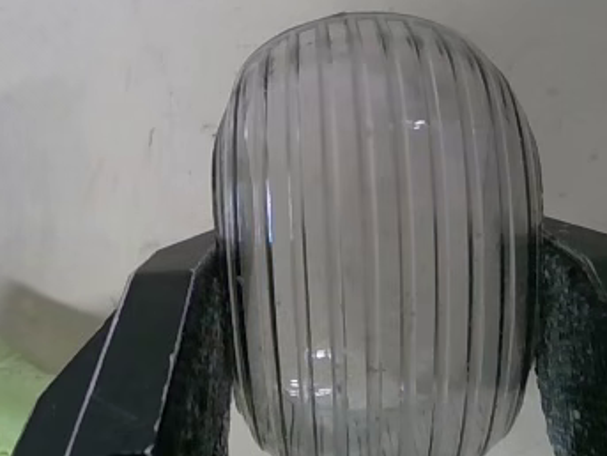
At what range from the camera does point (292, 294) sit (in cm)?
8.3

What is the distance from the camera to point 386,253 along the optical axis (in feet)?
0.265

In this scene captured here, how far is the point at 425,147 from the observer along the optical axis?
8.1 cm

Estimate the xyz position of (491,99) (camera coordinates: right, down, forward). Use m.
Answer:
(0.024, -0.016, 0.088)

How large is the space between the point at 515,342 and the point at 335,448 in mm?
26

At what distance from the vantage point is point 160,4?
0.595 ft

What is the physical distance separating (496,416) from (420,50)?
0.048 metres

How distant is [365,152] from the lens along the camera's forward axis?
3.17 inches

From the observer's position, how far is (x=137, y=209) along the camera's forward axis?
18.0cm

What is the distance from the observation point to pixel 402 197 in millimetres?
80

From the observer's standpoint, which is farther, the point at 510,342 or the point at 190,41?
the point at 190,41

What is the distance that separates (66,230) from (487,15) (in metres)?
0.132

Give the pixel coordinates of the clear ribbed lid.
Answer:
(379, 294)

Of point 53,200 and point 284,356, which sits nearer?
point 284,356

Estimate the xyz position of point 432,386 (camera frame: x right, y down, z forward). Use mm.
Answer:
(15, 19, 84)

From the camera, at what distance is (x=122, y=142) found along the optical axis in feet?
0.609
